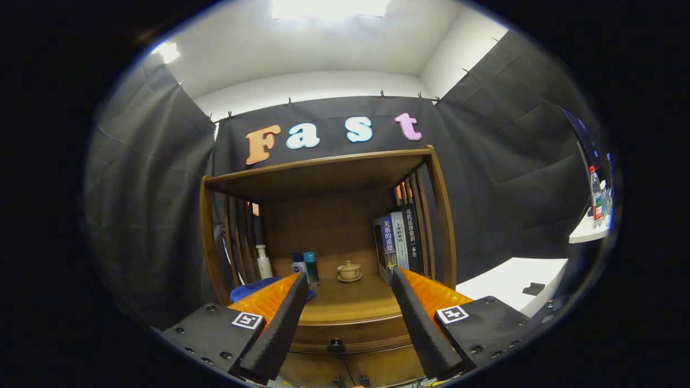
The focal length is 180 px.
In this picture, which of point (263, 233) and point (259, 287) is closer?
point (259, 287)

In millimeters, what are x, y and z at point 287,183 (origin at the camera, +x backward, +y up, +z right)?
(-494, 33, -163)

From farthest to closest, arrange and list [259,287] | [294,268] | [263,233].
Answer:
[263,233], [294,268], [259,287]

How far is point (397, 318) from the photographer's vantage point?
292 millimetres

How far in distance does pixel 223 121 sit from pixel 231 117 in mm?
93

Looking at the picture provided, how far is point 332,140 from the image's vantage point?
1.246m

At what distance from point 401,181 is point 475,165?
0.923 metres

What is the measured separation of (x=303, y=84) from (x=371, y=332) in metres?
2.137

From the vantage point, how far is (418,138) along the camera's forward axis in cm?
128.2

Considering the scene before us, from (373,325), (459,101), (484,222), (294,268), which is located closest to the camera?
(373,325)

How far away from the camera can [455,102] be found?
48.20 inches

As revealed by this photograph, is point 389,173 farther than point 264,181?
Yes

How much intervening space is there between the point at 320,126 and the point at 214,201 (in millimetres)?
991

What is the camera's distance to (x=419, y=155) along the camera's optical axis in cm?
39.3

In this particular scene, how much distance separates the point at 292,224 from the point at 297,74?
2001mm

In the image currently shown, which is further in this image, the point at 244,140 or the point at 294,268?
the point at 244,140

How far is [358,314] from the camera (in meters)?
0.331

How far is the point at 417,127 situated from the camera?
1.316 meters

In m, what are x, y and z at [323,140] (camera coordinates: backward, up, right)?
(-1.244, 0.442, -0.151)

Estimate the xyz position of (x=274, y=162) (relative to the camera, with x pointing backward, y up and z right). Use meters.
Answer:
(-1.183, 0.250, -0.490)

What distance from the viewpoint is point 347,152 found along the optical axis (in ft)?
3.989

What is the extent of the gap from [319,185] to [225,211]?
0.304 meters

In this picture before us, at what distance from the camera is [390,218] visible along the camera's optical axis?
20.36 inches
